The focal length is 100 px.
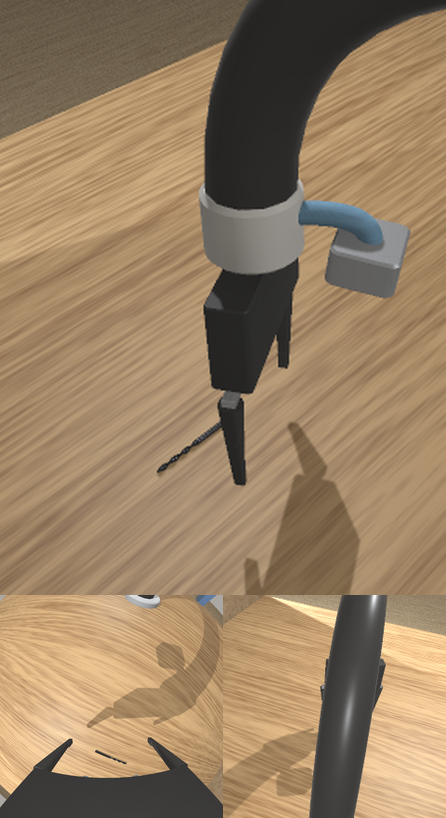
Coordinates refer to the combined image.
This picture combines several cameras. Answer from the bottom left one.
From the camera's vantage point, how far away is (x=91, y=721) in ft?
0.571

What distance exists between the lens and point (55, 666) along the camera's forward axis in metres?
0.163

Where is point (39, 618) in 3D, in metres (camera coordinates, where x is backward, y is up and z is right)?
(-0.147, 0.229, -0.182)

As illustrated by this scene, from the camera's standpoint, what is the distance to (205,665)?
176mm

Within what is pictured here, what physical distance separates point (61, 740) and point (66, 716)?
0.050 metres

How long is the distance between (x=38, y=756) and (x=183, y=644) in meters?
0.424

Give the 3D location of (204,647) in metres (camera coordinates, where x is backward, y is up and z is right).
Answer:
(-0.172, 0.166, 0.258)

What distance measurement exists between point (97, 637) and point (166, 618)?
183 millimetres

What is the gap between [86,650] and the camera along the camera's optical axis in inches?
6.43

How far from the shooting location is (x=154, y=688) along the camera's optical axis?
0.174 meters

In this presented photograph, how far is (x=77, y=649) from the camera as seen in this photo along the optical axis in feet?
0.532

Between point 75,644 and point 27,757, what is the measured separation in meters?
0.282

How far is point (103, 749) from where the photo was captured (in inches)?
7.06

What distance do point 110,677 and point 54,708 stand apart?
0.116 m

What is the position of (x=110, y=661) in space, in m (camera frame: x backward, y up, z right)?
(-0.167, 0.077, -0.001)

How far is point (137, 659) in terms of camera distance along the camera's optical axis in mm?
169

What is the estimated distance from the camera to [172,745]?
0.611 ft

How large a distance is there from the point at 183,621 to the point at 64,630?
0.992ft
